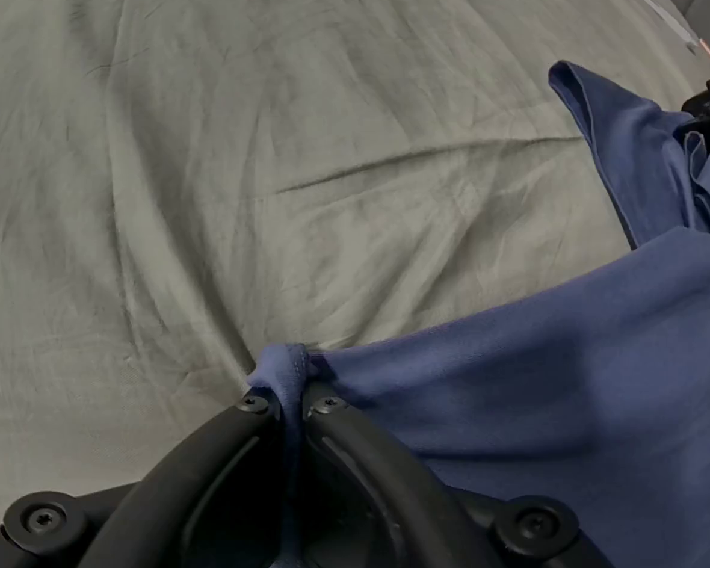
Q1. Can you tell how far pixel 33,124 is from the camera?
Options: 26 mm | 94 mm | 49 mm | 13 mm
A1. 94 mm

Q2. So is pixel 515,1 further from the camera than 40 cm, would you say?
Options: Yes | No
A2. No

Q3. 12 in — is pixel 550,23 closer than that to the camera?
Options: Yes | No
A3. Yes

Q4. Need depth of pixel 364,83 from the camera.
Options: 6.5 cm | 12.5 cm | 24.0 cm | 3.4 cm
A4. 12.5 cm

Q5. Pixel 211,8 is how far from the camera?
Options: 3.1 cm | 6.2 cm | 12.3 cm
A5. 12.3 cm

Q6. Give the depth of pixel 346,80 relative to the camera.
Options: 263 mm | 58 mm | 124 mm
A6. 124 mm

